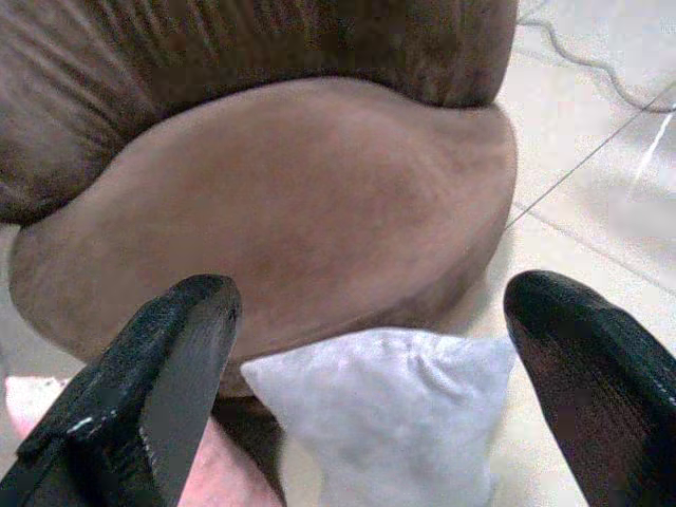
The distance from the surface at (465, 271) to the surface at (305, 425) is 29.4cm.
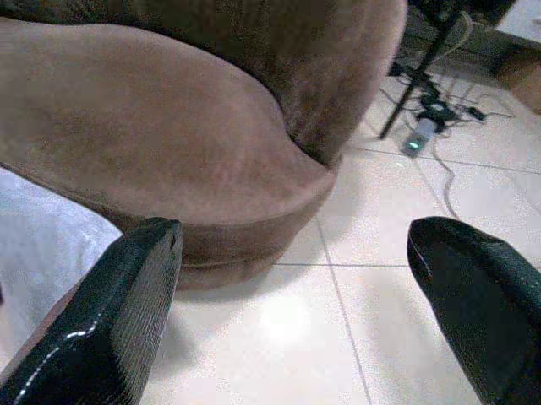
The distance from the surface at (320, 73) to the surface at (293, 213) is 26.1cm.
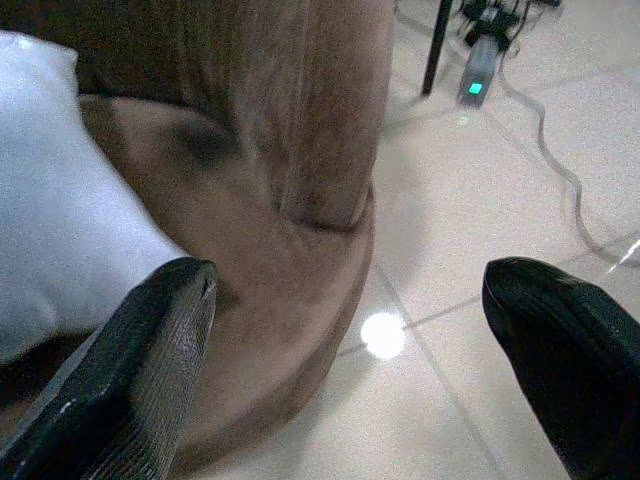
The distance from the surface at (393, 462) to the surface at (186, 90) is 67.3cm.
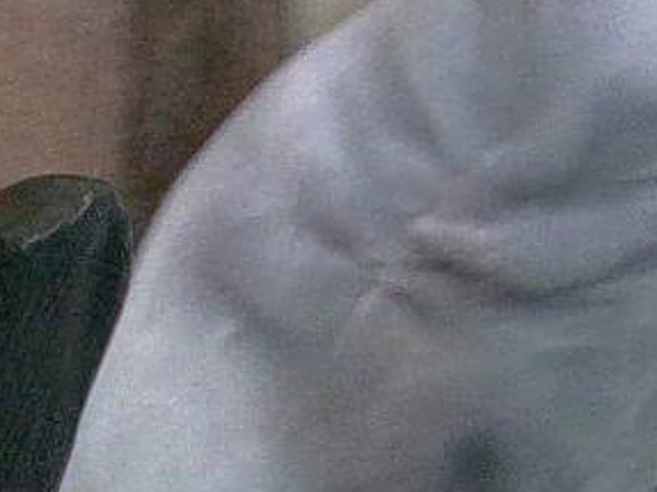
The distance from the surface at (584, 298) to the surface at (120, 120) is 11.9cm.
